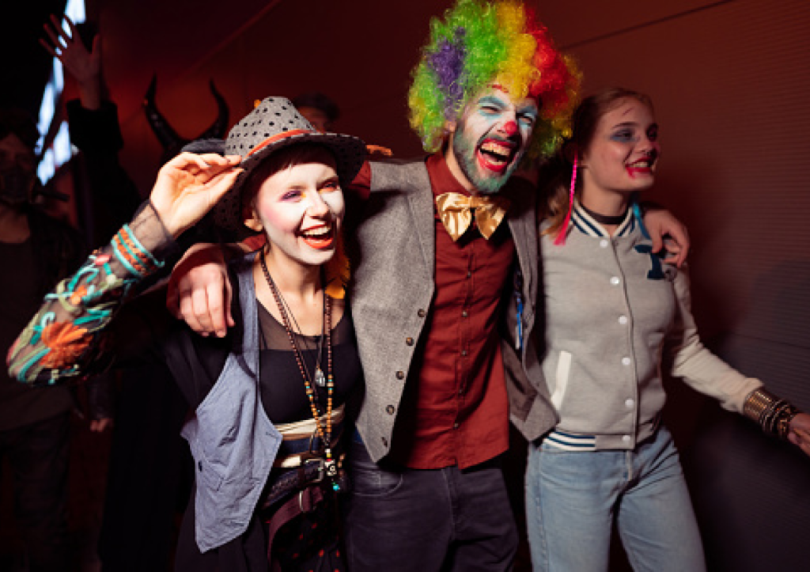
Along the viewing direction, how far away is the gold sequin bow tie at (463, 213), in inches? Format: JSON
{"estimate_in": 50.1}
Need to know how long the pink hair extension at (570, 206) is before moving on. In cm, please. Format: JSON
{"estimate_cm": 18.8}
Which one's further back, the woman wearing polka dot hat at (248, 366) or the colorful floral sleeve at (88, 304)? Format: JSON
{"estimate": "woman wearing polka dot hat"}
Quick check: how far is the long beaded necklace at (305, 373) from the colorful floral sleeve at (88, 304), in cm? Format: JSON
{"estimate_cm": 38.1}
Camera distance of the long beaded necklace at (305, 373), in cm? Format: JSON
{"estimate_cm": 115.0}
